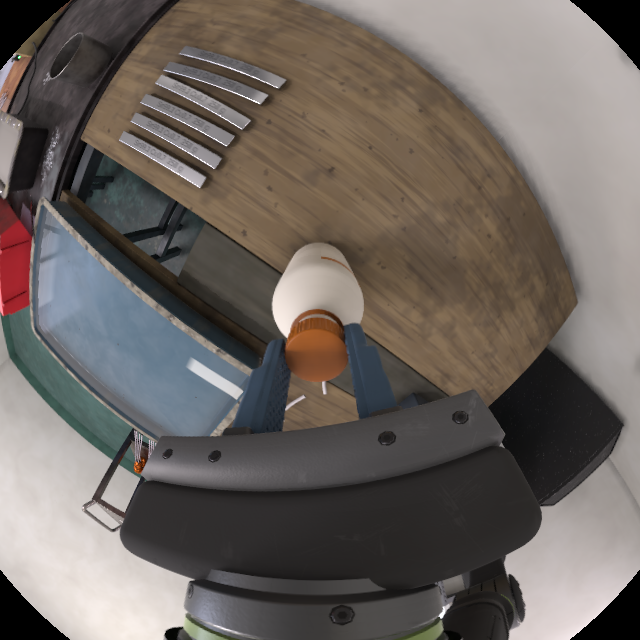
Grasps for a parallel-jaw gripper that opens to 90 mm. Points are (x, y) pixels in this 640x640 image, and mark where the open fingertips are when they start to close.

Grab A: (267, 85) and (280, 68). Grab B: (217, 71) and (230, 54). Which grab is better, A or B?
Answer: B

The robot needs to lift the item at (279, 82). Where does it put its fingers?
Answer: [[220, 72], [236, 57]]

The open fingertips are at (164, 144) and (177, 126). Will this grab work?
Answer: Yes

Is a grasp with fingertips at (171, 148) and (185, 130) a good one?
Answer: Yes

